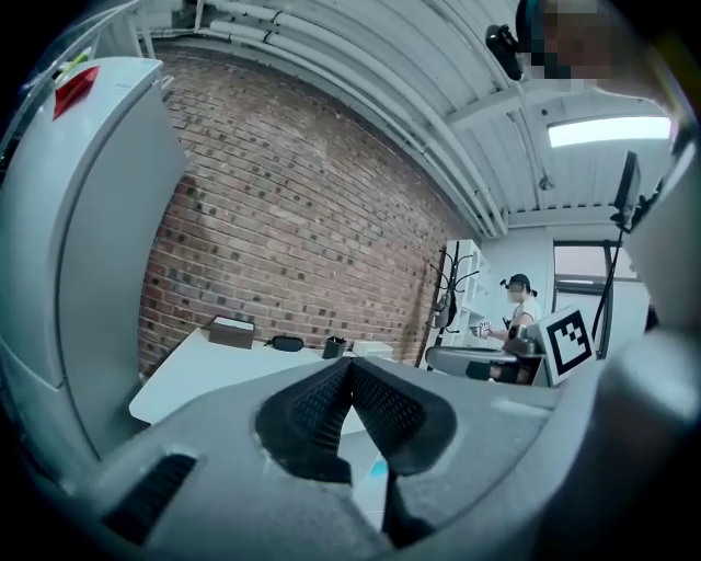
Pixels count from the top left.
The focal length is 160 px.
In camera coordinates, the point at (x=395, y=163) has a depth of 1.27 m.
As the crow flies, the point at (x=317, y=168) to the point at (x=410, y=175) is 0.94 m.
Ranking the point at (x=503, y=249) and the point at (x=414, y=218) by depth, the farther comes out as the point at (x=503, y=249).
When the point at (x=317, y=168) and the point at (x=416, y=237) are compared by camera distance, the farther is the point at (x=416, y=237).
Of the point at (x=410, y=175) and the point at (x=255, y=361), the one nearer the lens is the point at (x=255, y=361).
